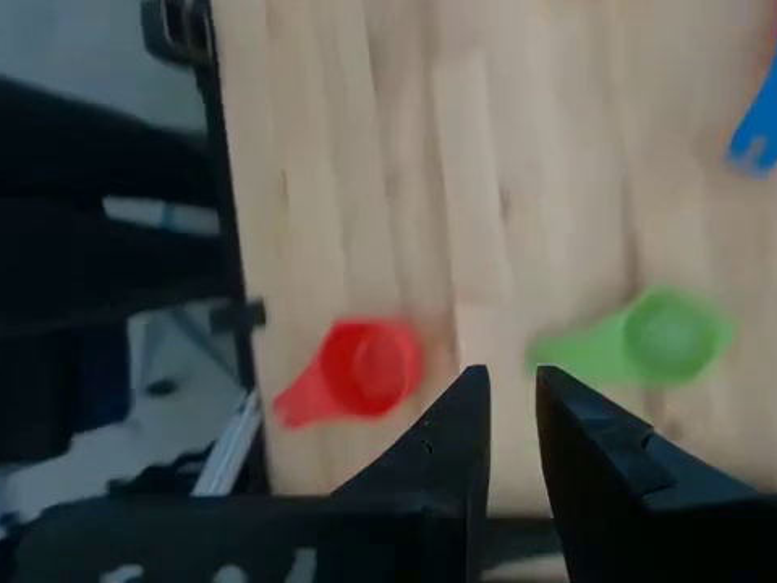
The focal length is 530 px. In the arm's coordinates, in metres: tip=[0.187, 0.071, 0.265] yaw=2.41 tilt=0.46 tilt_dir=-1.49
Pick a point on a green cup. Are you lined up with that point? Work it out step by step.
Green cup: at (654, 345)
Going straight down, the gripper lands at: (618, 306)
Gap right in the picture ≈ 0.025 m
Gap up in the picture ≈ -0.023 m
Picture right, in the arm's axes = (cos(yaw), sin(yaw)) = (cos(2.41), sin(2.41)) = (-0.744, 0.668)
Picture up, in the arm's axes = (-sin(yaw), cos(yaw)) = (-0.668, -0.744)
Move = gap right × picture right + gap up × picture up = 0.025 × (-0.744, 0.668) + (-0.023) × (-0.668, -0.744) = (-0.003, 0.034) m
Goal = tip + move = (0.187, 0.071) + (-0.003, 0.034) = (0.184, 0.105) m
Length of the move = √((-0.003)² + 0.034²) = 0.034 m
Lined up (within 0.02 m)? 0.034 ≥ 0.02, so no
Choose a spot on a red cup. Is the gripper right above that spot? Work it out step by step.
Red cup: at (363, 373)
Going straight down, the gripper lands at: (618, 306)
Gap right in the picture ≈ -0.191 m
Gap up in the picture ≈ -0.056 m
Picture right, in the arm's axes = (cos(yaw), sin(yaw)) = (cos(2.41), sin(2.41)) = (-0.744, 0.668)
Picture up, in the arm's axes = (-sin(yaw), cos(yaw)) = (-0.668, -0.744)
Move = gap right × picture right + gap up × picture up = -0.191 × (-0.744, 0.668) + (-0.056) × (-0.668, -0.744) = (0.180, -0.086) m
Goal = tip + move = (0.187, 0.071) + (0.180, -0.086) = (0.367, -0.015) m
Length of the move = √(0.180² + (-0.086)²) = 0.199 m
Lined up (within 0.02 m)? 0.199 ≥ 0.02, so no
